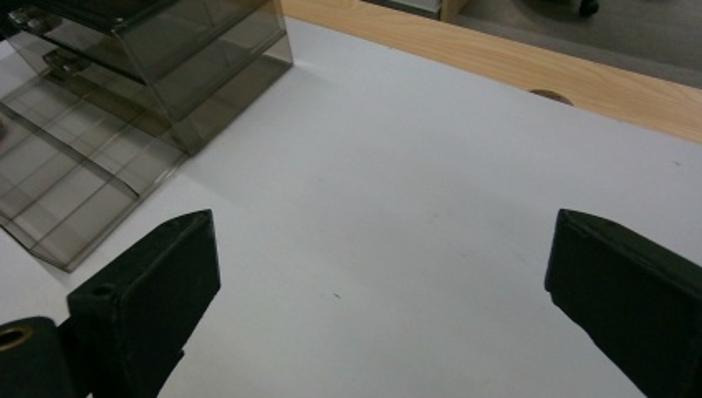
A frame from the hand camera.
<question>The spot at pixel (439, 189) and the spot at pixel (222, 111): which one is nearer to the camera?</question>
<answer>The spot at pixel (439, 189).</answer>
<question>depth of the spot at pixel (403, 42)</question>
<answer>Approximately 15.0 inches.</answer>
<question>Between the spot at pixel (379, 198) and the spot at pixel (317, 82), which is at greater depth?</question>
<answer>The spot at pixel (317, 82).</answer>
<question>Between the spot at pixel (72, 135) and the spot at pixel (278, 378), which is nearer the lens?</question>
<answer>The spot at pixel (278, 378).</answer>
